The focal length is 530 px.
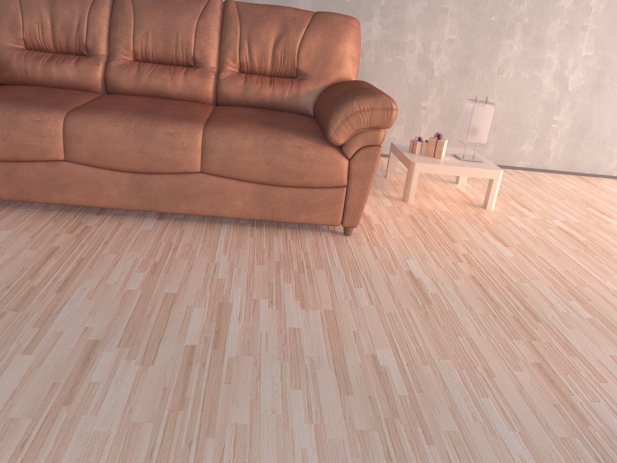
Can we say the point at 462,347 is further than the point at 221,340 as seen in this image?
Yes

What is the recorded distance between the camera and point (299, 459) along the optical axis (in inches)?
46.6

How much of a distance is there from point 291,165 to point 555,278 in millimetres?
1231

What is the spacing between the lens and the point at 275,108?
9.17 ft

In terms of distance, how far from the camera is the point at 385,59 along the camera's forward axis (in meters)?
3.86

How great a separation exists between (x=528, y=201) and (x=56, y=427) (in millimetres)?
3005

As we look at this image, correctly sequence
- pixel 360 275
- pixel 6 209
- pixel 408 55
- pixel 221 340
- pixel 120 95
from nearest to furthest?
pixel 221 340 < pixel 360 275 < pixel 6 209 < pixel 120 95 < pixel 408 55

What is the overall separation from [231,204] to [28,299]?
3.04 feet

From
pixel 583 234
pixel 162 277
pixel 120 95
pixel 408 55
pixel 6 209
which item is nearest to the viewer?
pixel 162 277

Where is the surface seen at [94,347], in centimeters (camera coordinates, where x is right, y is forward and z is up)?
(-59, 148, -32)

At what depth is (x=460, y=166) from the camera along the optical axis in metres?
3.01

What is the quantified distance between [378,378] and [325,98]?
1.57 m

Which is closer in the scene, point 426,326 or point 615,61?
point 426,326

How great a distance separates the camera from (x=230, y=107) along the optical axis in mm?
2700

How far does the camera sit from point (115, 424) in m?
1.22

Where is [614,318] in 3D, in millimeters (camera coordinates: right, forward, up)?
(1150, 2005, -324)

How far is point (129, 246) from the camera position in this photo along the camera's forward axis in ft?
6.91

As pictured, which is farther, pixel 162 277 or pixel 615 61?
pixel 615 61

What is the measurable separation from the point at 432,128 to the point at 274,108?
1.71m

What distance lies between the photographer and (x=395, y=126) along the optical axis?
4046mm

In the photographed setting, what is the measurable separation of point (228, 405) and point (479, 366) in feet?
2.52

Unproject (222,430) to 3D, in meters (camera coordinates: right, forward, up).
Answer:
(-0.20, 1.24, -0.46)

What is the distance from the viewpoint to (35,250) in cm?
198
